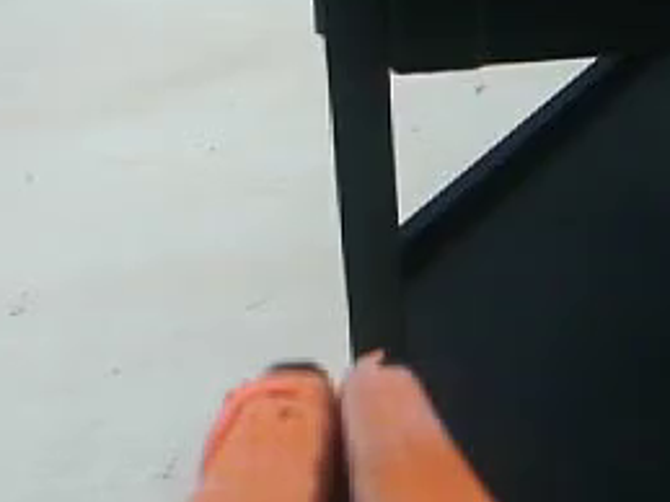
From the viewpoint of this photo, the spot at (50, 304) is 414 millimetres away.
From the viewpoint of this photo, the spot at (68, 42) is 547 millimetres away.
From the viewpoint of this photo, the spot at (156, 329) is 401 millimetres away.
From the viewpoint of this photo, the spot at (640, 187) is 425 millimetres away.
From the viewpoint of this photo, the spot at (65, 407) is 378 millimetres away.
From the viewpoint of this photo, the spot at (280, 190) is 454 millimetres away.
